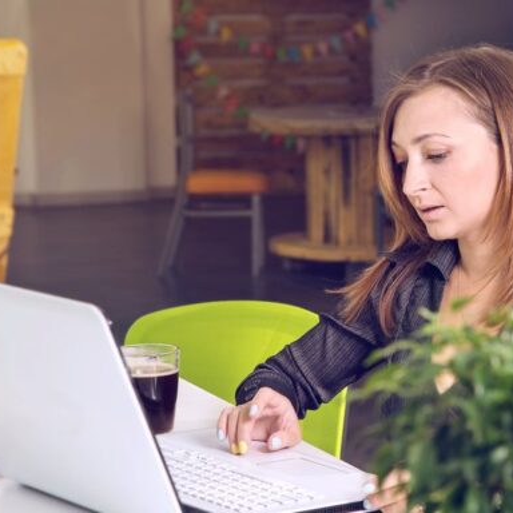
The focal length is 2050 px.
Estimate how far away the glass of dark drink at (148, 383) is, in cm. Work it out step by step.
Endpoints: (156, 343), (156, 434)
Actual span ~ 14.7 cm
Span in pixels = 434 - 343 = 91 px
Depth = focal length * actual span / span in pixels = 2050 * 14.7 / 91 = 331.2 cm
